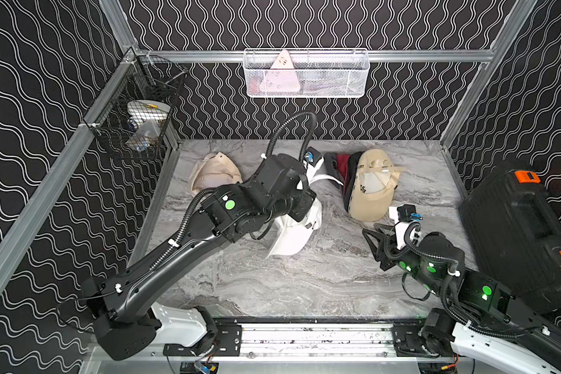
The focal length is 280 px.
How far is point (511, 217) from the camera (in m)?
0.758
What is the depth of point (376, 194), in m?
1.001
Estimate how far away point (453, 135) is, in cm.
121.4
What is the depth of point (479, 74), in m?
1.005
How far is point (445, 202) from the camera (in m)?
1.041
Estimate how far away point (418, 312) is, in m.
0.811
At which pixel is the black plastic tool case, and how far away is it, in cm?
(512, 216), 75.6 cm
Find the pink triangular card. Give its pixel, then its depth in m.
(277, 81), 0.894 m
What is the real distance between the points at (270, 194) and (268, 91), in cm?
55.1
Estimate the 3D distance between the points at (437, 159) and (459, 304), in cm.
79.2
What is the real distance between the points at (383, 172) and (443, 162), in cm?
32.2
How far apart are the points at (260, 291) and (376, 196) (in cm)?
50.4
